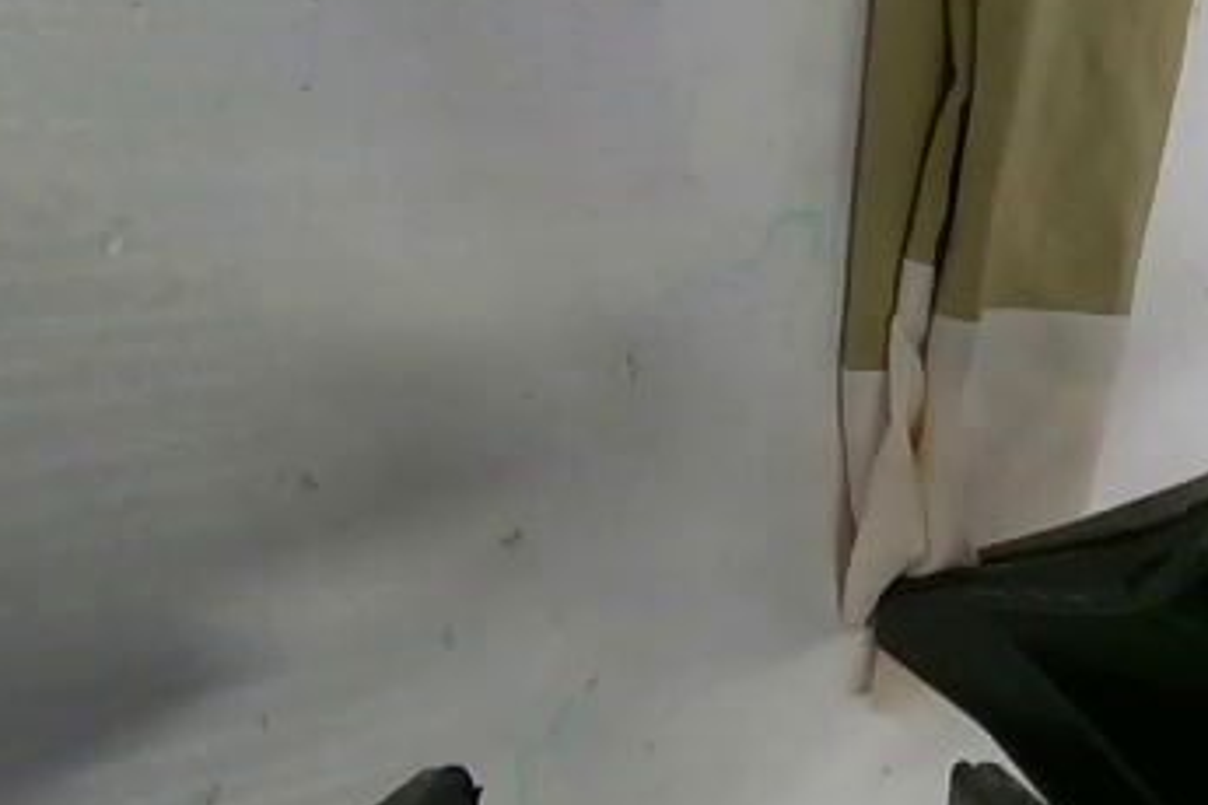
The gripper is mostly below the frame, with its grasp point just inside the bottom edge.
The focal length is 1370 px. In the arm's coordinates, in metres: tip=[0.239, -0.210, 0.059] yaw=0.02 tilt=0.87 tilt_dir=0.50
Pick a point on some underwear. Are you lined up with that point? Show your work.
Underwear: at (1048, 54)
Going straight down, the gripper lands at: (433, 603)
Gap right in the image ~ 0.115 m
Gap up in the image ~ 0.060 m
Image right, in the arm's axes = (cos(yaw), sin(yaw)) = (cos(0.02), sin(0.02)) = (1.000, 0.020)
Image up, in the arm's axes = (-sin(yaw), cos(yaw)) = (-0.020, 1.000)
Move = gap right * image right + gap up * image up = 0.115 * (1.000, 0.020) + 0.060 * (-0.020, 1.000) = (0.114, 0.062) m
New position = tip + move = (0.239, -0.210) + (0.114, 0.062) = (0.353, -0.148) m
Distance to move = sqrt(0.114**2 + 0.062**2) = 0.130 m
Lined up (within 0.02 m)? 0.130 >= 0.02, so no
